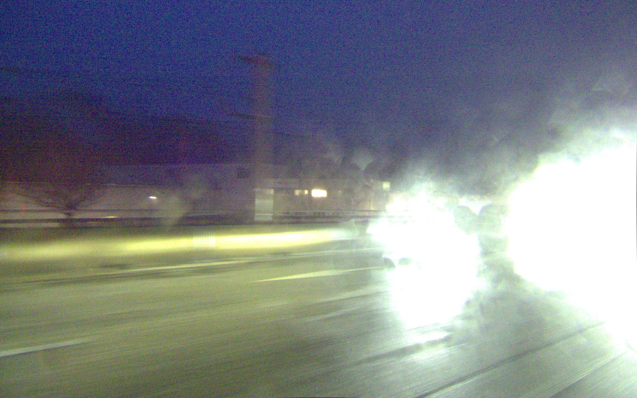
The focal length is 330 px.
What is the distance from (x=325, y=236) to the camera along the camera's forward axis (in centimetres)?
909

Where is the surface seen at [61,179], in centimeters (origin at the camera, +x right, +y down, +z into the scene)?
(-2050, -165, 2578)

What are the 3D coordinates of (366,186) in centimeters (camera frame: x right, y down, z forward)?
(768, -240, 5495)

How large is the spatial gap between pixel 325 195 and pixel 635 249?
4936 centimetres

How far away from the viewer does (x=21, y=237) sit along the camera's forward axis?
5.80 m

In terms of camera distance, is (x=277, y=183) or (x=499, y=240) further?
(x=277, y=183)

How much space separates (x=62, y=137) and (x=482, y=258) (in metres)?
31.3

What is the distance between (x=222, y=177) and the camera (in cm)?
7180

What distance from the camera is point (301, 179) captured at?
6126cm

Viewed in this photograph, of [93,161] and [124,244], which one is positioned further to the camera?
[93,161]

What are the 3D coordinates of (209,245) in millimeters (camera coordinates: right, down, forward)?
(-2523, 967, 7418)

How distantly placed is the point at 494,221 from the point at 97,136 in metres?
31.7

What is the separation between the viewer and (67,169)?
2597 cm

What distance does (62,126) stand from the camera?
2672 centimetres

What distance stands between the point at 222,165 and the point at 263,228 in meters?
67.3

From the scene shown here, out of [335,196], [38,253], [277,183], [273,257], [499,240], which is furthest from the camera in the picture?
[277,183]

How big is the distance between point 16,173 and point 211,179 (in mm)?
48884

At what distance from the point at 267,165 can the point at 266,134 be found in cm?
76

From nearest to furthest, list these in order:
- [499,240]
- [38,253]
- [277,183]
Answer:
[38,253] → [499,240] → [277,183]

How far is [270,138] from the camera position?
27.9 ft

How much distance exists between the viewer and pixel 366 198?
181 feet

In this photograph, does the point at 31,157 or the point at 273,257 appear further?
the point at 31,157

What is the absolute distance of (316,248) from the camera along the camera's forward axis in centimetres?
883
